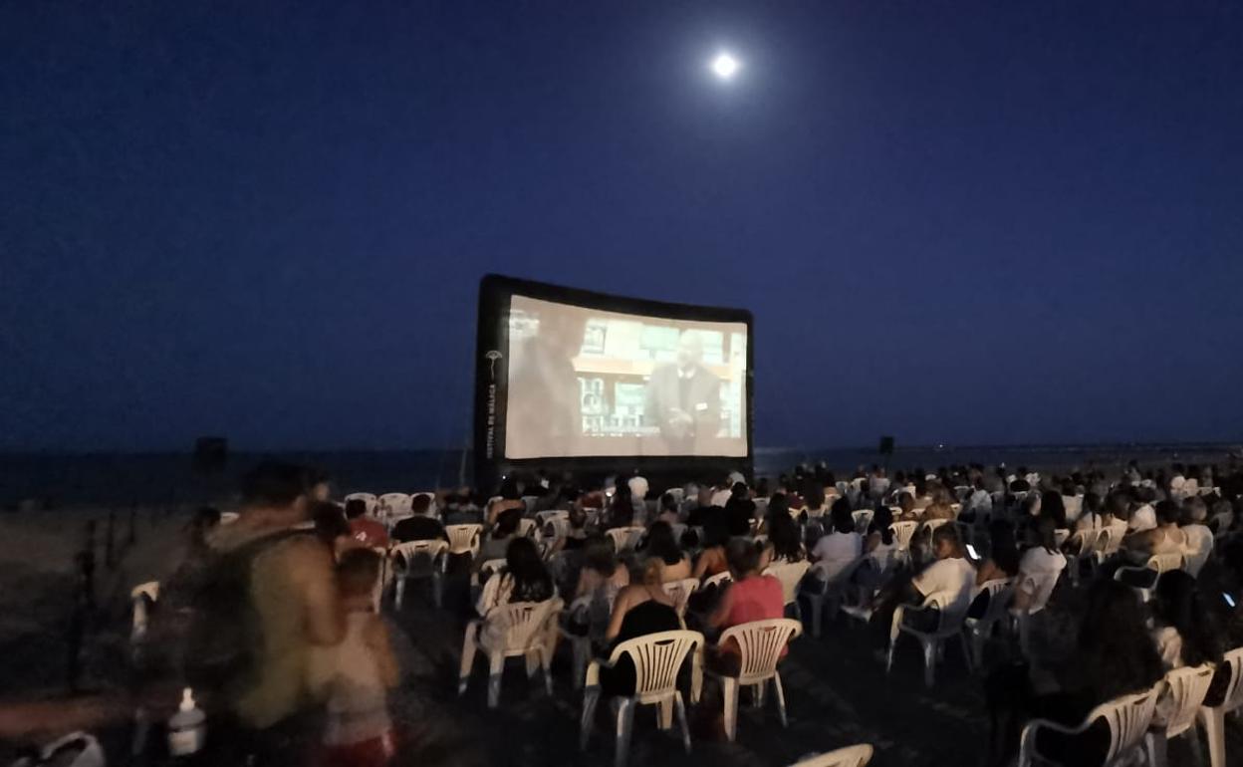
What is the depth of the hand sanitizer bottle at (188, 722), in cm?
239.5
